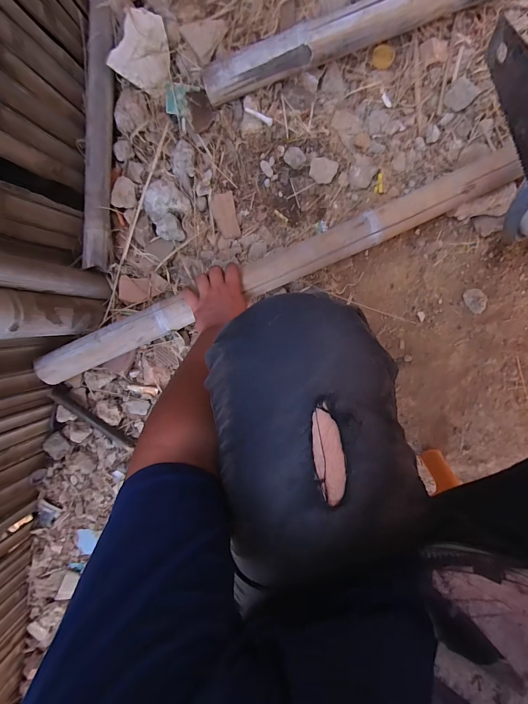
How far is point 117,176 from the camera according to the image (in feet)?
2.20

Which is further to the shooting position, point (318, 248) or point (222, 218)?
point (222, 218)

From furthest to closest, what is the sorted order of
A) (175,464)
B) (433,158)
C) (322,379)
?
(433,158)
(175,464)
(322,379)

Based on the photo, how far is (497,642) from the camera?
0.22 m

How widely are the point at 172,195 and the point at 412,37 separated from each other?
544mm

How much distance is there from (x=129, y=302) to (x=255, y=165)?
396 millimetres

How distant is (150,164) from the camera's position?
0.68m

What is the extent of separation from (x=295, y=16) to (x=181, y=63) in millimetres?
240

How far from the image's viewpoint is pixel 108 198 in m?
0.66

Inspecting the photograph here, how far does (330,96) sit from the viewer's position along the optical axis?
0.64m

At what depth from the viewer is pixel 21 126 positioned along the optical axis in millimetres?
550

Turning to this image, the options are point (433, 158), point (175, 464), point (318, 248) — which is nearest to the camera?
point (175, 464)

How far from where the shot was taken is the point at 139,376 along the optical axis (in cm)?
70.6

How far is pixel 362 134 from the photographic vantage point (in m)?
0.64

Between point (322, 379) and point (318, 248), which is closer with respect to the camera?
point (322, 379)

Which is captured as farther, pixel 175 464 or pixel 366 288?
pixel 366 288

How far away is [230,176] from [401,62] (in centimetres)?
38.7

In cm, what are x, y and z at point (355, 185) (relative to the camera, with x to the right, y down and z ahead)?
(18.2, -33.2, 64.7)

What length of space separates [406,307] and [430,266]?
93 mm

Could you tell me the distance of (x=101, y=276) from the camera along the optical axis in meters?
0.69

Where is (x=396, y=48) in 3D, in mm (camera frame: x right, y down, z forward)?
(252, -578, 618)

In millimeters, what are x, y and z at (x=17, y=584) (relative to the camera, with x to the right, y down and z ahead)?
(-547, 516, 722)

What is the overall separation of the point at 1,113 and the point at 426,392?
906mm
